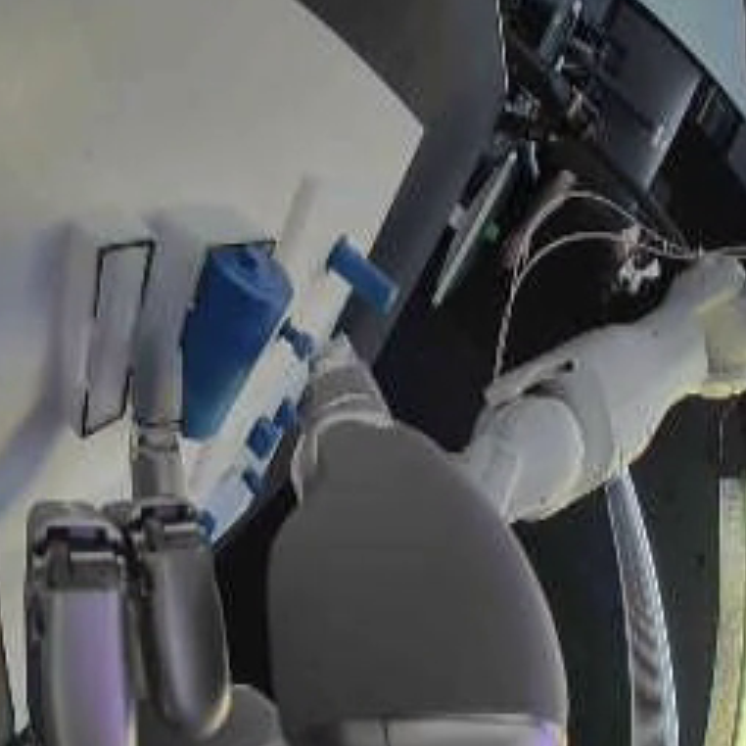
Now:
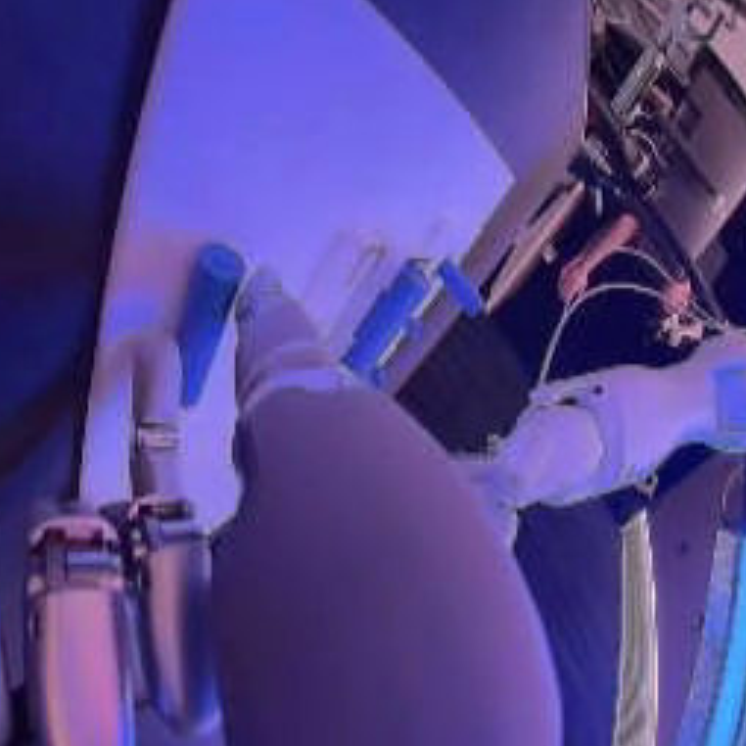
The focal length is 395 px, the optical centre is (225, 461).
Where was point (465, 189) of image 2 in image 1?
[340, 136]
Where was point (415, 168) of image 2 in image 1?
[202, 97]
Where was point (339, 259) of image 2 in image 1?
[75, 284]
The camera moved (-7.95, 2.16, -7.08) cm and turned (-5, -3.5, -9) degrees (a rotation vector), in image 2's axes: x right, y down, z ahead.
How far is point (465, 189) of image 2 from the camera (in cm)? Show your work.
In image 1: (340, 136)
Lens distortion: too large to triangulate
Depth ~ 21.5 cm
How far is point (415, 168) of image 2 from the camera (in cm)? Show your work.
In image 1: (202, 97)
Lens distortion: too large to triangulate
Depth ~ 15.9 cm
